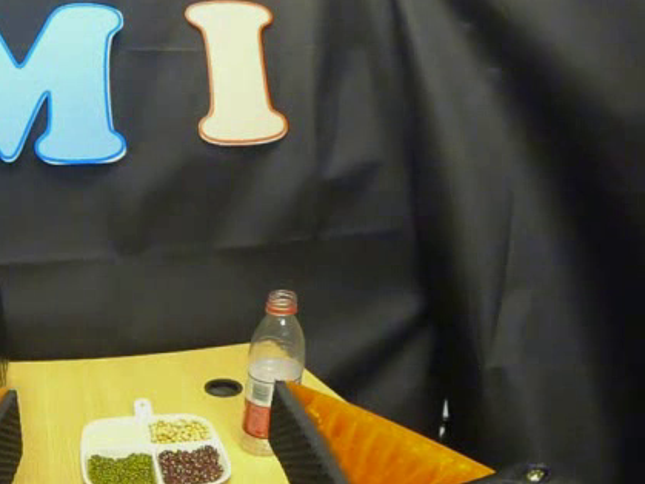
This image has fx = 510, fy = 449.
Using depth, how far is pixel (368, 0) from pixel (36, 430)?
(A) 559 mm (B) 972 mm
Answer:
(B)
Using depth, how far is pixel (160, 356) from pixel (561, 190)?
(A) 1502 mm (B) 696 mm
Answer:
(B)
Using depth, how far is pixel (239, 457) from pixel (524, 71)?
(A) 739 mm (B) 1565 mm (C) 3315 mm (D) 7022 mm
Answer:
(A)
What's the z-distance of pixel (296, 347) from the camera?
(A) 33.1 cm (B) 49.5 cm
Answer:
(B)
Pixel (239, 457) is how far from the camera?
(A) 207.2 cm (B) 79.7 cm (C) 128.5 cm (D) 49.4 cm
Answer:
(D)
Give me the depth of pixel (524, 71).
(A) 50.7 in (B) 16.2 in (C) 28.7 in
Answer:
(C)
